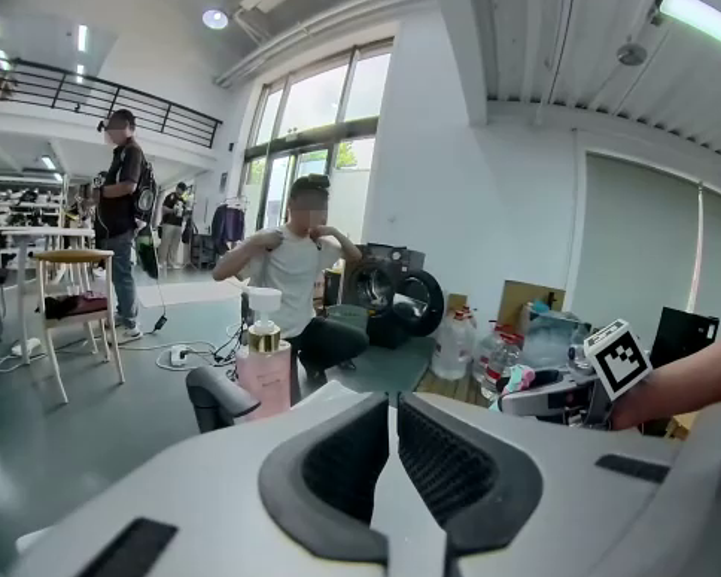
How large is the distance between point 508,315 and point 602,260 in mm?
1231

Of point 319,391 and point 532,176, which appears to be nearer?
point 319,391

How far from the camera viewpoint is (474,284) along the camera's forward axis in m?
2.260

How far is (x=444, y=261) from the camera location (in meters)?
2.404

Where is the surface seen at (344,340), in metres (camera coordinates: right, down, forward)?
(-0.090, 0.291, 1.249)

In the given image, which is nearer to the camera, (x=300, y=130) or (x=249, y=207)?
(x=300, y=130)

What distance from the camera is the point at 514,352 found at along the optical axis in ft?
4.932

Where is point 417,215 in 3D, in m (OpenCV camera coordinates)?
(0.660, -0.862, 2.501)

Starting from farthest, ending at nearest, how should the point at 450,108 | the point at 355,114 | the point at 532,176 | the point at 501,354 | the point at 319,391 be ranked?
the point at 355,114, the point at 450,108, the point at 532,176, the point at 501,354, the point at 319,391

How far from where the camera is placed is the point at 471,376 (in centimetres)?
181.9

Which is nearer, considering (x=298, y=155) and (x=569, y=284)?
(x=569, y=284)

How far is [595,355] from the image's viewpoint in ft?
0.579

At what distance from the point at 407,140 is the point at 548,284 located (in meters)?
2.365

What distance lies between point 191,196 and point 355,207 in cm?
459.1

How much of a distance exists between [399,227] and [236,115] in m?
5.359

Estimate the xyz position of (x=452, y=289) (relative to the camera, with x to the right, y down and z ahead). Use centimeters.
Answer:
(102.7, 1.9, 239.5)

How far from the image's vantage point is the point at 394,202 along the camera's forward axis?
8.633 ft

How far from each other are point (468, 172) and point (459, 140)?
0.415 meters

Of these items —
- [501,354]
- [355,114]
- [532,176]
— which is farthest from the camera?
[355,114]

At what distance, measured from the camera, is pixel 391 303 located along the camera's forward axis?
184.7 cm

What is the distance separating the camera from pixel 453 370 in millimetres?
1670

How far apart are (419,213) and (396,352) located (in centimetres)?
159.6

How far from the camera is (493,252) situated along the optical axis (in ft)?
6.956
